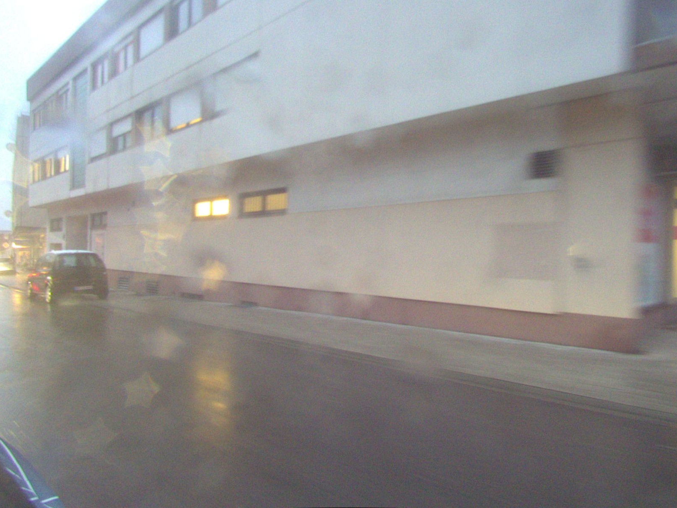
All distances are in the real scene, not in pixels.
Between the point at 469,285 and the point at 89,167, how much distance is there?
57.0ft

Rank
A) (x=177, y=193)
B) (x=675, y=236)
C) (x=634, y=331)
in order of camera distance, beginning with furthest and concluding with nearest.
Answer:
(x=177, y=193) > (x=675, y=236) > (x=634, y=331)

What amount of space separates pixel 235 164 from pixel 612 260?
932cm

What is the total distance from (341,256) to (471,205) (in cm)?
324

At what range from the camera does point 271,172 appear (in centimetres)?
1129

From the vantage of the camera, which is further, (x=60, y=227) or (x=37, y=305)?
(x=60, y=227)

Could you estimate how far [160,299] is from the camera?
572 inches

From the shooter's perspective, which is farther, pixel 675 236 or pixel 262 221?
pixel 262 221

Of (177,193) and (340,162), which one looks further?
(177,193)

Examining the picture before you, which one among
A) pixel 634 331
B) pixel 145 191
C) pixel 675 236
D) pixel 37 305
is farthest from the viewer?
pixel 145 191

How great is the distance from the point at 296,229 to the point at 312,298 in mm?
1739

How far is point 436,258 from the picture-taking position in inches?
311

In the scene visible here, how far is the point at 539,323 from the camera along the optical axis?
21.9 feet

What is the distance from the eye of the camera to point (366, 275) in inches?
357

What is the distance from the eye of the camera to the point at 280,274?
10971 mm

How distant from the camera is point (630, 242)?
582 centimetres

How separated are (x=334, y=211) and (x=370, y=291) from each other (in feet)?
6.68

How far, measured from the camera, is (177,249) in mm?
14708

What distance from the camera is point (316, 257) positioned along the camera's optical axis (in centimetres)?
1009

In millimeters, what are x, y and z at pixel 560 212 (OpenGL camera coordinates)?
(3444, 621, -6449)

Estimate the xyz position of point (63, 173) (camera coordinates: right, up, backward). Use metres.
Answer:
(-13.48, 3.84, -21.10)

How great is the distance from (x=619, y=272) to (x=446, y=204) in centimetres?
297

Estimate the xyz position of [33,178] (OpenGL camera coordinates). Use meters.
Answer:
(-17.73, 4.25, -25.02)
